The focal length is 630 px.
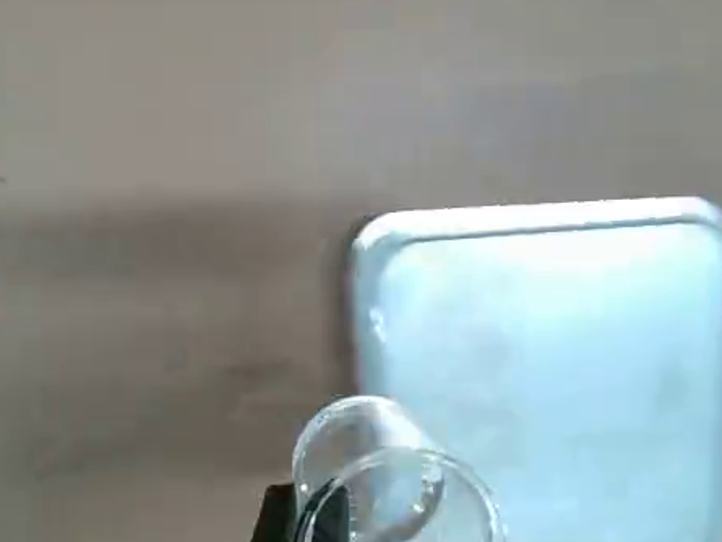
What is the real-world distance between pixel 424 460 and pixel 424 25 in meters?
0.163

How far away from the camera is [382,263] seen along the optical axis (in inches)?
8.89

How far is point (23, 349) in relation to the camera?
256mm

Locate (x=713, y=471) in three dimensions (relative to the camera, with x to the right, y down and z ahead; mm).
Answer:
(137, 78, 244)

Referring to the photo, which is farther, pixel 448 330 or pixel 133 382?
pixel 133 382

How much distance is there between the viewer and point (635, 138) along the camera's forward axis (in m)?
0.257

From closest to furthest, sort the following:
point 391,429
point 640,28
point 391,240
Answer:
point 391,429 → point 391,240 → point 640,28

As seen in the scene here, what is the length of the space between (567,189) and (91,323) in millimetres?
203

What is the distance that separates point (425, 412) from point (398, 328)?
0.112 ft

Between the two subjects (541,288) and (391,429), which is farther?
(541,288)

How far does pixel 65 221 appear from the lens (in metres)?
0.250

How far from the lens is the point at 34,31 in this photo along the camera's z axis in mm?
239

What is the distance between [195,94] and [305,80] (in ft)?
0.142

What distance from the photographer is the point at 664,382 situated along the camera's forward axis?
9.33 inches

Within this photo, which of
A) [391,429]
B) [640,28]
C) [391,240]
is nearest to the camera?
[391,429]

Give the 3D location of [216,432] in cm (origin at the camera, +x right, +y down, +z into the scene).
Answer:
(-6.2, 6.9, 26.5)

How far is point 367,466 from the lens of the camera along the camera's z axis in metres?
0.196

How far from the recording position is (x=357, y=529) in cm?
20.4

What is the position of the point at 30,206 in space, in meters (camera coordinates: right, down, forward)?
(-0.132, -0.026, 0.248)

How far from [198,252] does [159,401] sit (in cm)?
6.6

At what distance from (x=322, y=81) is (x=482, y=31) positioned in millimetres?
66

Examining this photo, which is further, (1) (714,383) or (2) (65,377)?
(2) (65,377)

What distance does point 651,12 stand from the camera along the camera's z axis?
9.89 inches
